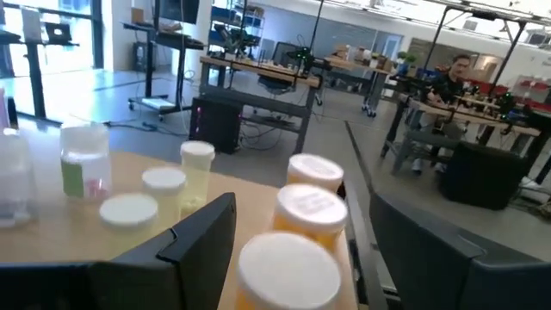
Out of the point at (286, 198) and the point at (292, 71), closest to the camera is the point at (286, 198).
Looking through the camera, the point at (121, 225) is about 0.13 m away.
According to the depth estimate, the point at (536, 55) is 3.76 m from the camera.
